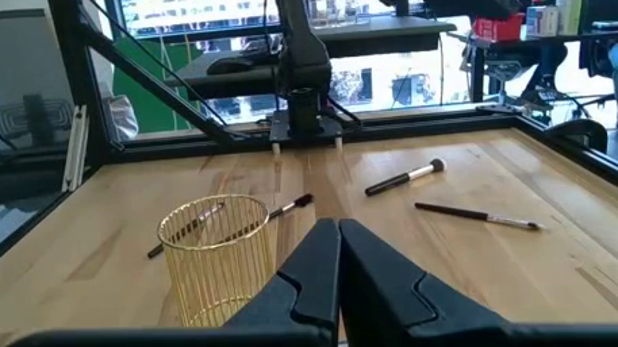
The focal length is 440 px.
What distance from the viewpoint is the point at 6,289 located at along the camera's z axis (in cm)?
42.8

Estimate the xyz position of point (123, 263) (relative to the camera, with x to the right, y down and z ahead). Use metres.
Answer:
(-0.193, 0.094, 0.456)

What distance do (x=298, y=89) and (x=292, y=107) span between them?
0.118 feet

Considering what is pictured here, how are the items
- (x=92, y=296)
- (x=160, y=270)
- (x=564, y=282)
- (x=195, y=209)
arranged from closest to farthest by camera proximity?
(x=195, y=209) → (x=564, y=282) → (x=92, y=296) → (x=160, y=270)

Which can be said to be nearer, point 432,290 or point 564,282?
point 432,290

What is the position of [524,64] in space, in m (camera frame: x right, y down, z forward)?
(1.520, -0.776, 3.088)

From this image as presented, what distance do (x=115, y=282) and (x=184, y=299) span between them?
158 millimetres

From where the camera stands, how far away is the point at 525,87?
3197 millimetres

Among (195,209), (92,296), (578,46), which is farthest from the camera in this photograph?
(578,46)

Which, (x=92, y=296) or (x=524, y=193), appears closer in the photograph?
(x=92, y=296)

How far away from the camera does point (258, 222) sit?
1.047 feet

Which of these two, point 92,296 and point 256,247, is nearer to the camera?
point 256,247

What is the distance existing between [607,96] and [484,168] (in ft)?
9.953

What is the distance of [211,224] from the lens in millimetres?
352

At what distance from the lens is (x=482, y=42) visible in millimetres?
2527

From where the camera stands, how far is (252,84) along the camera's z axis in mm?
1182

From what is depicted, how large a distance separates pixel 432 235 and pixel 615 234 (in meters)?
0.176

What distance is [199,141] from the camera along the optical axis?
785 mm

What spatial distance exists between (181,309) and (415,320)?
0.289 metres

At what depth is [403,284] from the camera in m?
0.072

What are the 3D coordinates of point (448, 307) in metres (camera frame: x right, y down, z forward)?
(0.020, 0.019, 0.065)

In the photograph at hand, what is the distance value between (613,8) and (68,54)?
9.812 ft

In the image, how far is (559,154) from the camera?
0.638m
